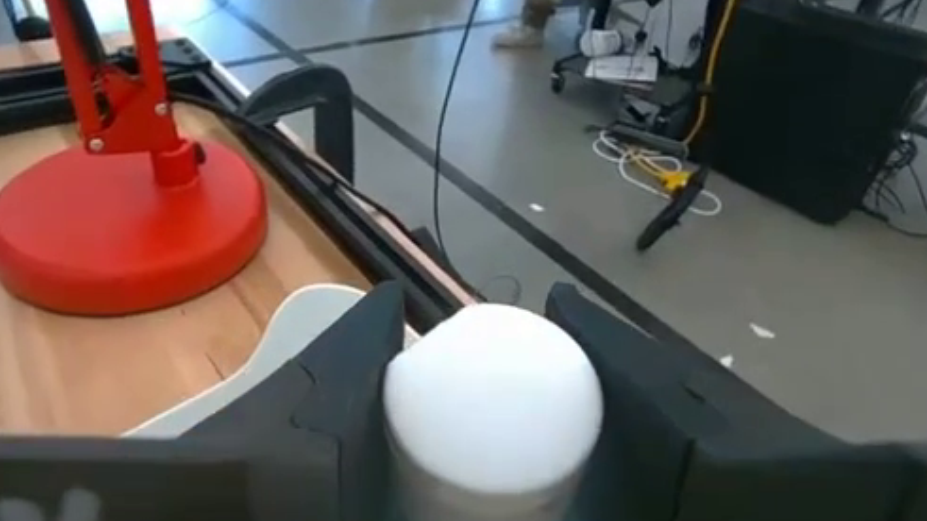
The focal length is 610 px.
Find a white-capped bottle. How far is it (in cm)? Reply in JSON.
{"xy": [493, 404], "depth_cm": 7.6}
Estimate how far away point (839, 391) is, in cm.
141.1
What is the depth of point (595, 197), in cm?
202.7
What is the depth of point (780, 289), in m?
1.698
